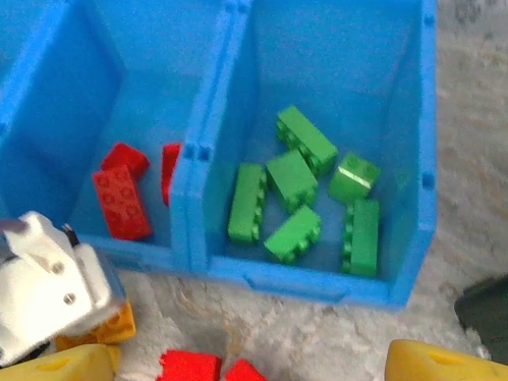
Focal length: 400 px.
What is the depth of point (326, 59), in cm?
37.5
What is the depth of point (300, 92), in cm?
40.8
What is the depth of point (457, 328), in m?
0.311
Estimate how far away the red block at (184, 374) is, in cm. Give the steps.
Actual size ≈ 4.1 cm
Endpoints: (163, 371), (219, 379)
Size in pixels = √((219 - 163)² + (379 - 371)²) = 57 px
Distance = focal length × actual size / size in pixels = 400 × 4.1 / 57 = 28.8 cm
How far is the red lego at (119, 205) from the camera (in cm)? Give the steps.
Actual size ≈ 3.4 cm
Endpoints: (103, 211), (140, 198)
Size in pixels = √((140 - 103)² + (211 - 198)²) = 39 px
Distance = focal length × actual size / size in pixels = 400 × 3.4 / 39 = 34.9 cm
